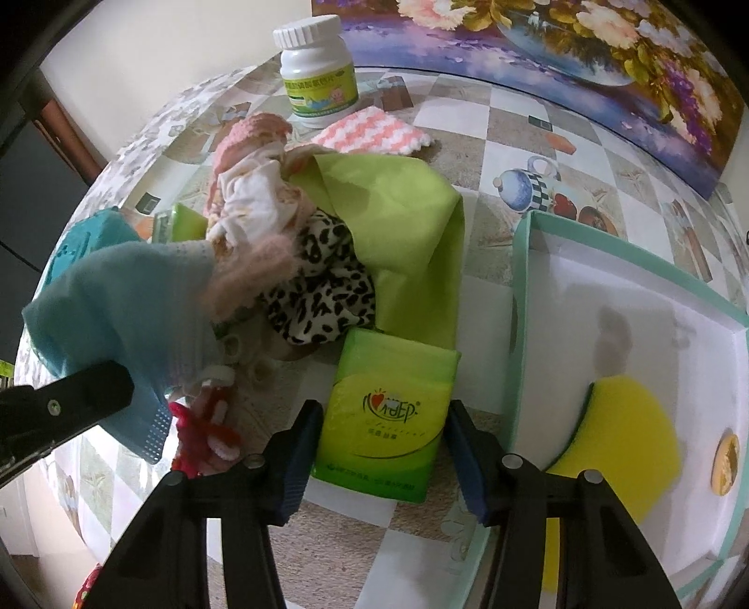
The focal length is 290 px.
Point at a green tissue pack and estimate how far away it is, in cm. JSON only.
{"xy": [391, 394], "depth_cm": 10.5}
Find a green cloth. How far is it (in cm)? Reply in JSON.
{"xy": [401, 212], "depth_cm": 11.4}
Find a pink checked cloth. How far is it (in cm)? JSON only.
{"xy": [370, 129], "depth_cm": 17.4}
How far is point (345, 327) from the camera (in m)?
0.12
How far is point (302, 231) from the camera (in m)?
0.10
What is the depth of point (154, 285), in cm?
7.1
